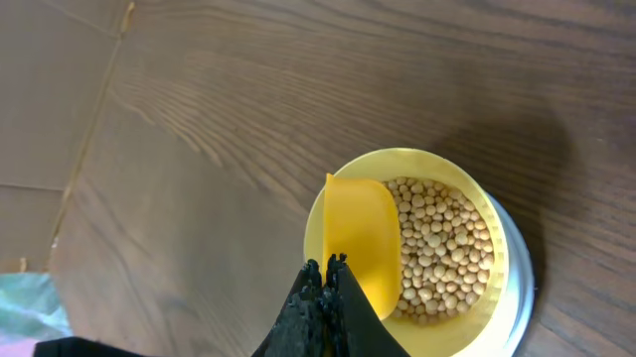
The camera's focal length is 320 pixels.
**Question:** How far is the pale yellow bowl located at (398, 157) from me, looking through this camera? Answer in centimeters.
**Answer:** Roughly 19.3 centimeters from the viewpoint.

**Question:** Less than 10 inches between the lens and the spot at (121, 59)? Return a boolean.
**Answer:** False

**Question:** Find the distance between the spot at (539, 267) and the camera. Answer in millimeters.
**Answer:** Depth: 206 millimeters.

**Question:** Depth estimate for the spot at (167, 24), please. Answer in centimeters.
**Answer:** Maybe 59.3 centimeters.

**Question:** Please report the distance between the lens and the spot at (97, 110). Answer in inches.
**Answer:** Looks like 29.0 inches.

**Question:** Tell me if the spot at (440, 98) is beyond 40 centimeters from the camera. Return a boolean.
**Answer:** False

